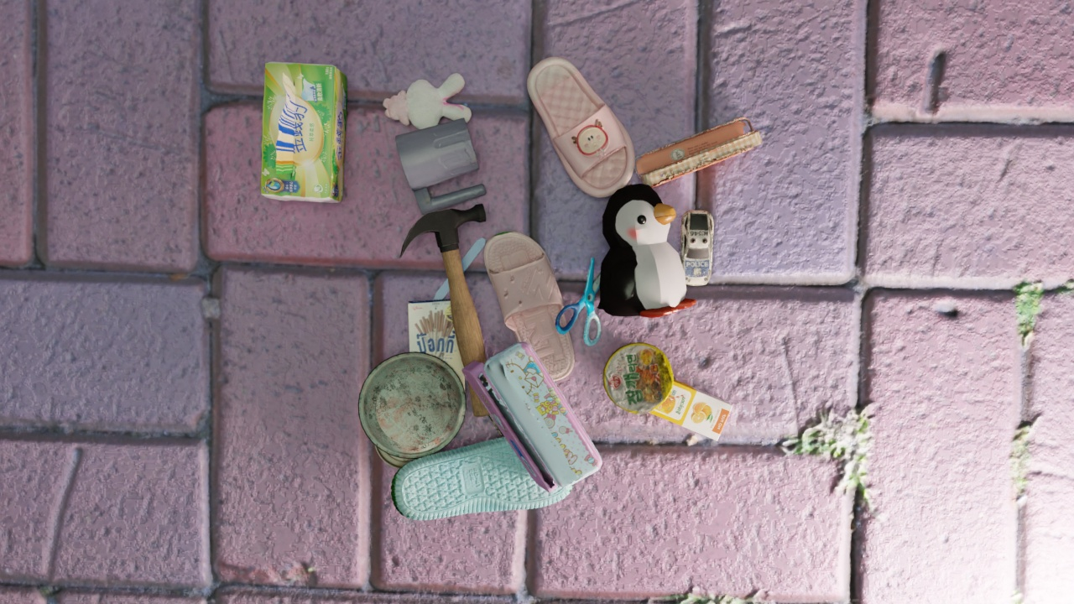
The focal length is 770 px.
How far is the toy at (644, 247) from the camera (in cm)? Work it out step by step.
Endpoints: (648, 185), (649, 317)
Physical size: about 19.0 cm
Size in pixels = sqrt((649 - 648)^2 + (317 - 185)^2) = 132 px
Depth = focal length * physical size / size in pixels = 770 * 19.0 / 132 = 110.8 cm
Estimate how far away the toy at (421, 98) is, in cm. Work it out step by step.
Endpoints: (383, 101), (463, 86)
Physical size: about 12.1 cm
Size in pixels = sqrt((463 - 383)^2 + (101 - 86)^2) = 81 px
Depth = focal length * physical size / size in pixels = 770 * 12.1 / 81 = 115.0 cm
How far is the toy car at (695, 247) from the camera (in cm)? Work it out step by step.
Endpoints: (697, 209), (697, 286)
Physical size: about 11.4 cm
Size in pixels = 286 - 209 = 77 px
Depth = focal length * physical size / size in pixels = 770 * 11.4 / 77 = 114.0 cm
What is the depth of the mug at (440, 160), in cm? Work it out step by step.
Endpoints: (427, 127), (451, 207)
Physical size: about 12.2 cm
Size in pixels = sqrt((451 - 427)^2 + (207 - 127)^2) = 84 px
Depth = focal length * physical size / size in pixels = 770 * 12.2 / 84 = 111.8 cm
